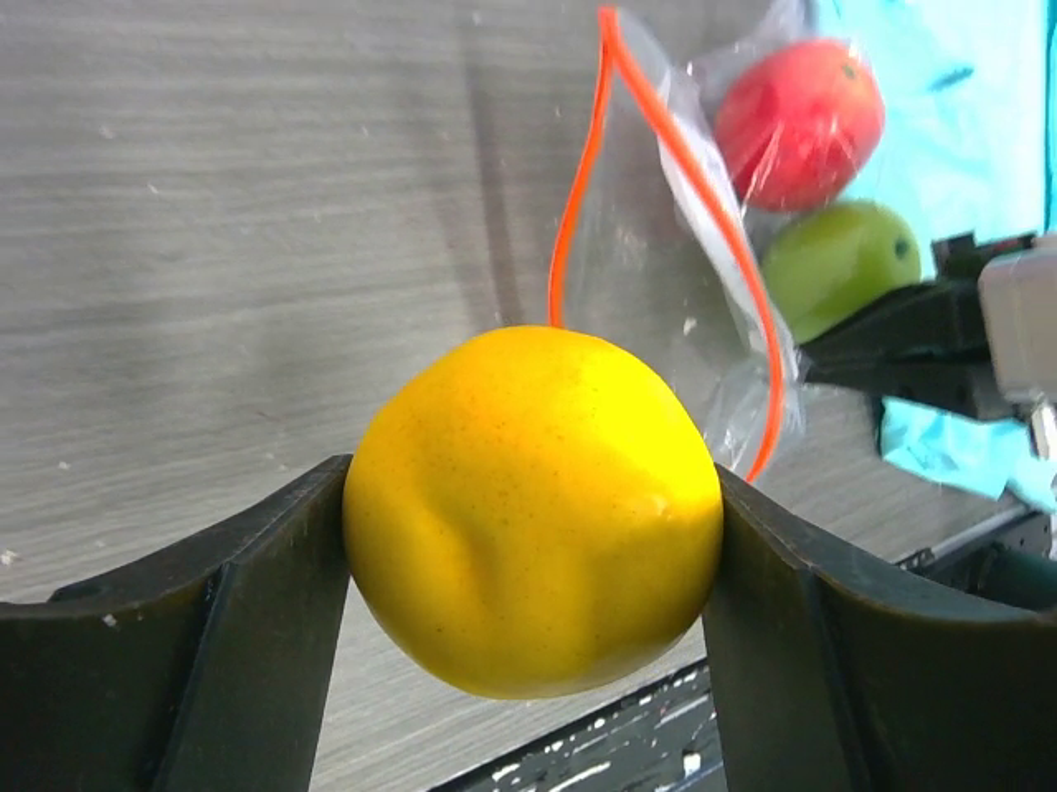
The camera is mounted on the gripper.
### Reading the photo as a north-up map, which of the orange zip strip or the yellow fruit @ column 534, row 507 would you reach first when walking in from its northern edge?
the orange zip strip

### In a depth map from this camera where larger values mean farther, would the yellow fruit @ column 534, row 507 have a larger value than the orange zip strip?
no

